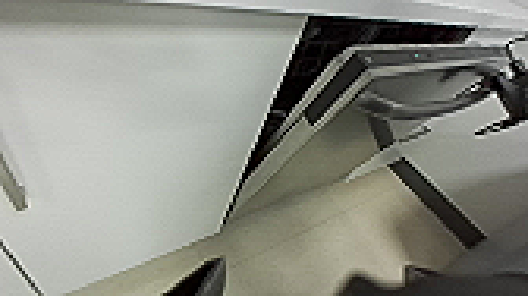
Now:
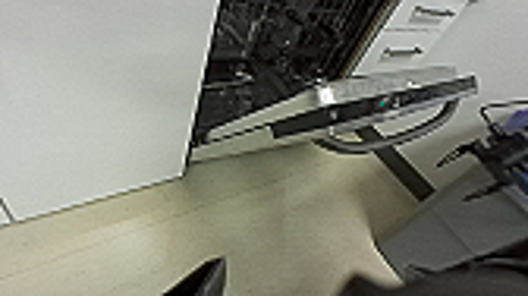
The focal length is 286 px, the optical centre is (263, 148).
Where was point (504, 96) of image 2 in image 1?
hidden
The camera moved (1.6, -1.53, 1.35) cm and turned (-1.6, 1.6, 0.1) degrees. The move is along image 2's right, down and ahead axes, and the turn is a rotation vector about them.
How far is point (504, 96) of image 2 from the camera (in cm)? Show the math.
Match in image 1: hidden, so can't triangulate
Depth by eye ≈ 114.7 cm
